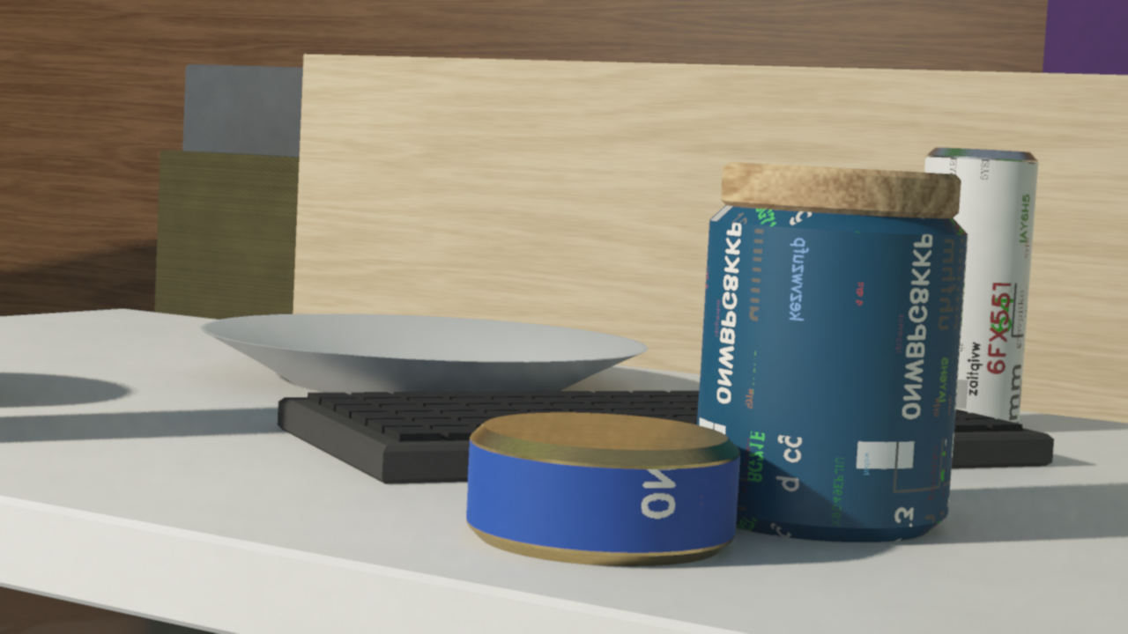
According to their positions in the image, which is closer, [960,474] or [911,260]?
[911,260]

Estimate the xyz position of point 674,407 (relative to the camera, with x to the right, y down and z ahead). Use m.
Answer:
(0.047, 0.038, 0.803)

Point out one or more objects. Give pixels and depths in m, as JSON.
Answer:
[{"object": "jar", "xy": [835, 347], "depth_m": 0.606}]

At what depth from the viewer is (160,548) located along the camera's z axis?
0.585 m

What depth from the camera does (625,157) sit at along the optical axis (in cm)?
133.3

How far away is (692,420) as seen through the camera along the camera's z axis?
76.5 centimetres

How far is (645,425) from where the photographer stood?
61.3cm

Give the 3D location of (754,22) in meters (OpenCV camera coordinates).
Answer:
(0.323, -0.500, 3.214)

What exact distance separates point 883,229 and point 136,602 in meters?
0.263

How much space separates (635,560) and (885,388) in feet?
0.350

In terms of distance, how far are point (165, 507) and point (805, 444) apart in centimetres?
20.8

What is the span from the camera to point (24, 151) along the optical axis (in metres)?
3.668

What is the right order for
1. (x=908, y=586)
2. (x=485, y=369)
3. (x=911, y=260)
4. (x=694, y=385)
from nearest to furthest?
(x=908, y=586)
(x=911, y=260)
(x=485, y=369)
(x=694, y=385)

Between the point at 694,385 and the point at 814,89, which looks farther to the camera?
the point at 814,89

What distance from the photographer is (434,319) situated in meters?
1.080

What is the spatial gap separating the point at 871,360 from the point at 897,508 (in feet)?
0.164

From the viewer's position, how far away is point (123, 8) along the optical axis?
3581 mm

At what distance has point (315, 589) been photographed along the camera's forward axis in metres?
0.556
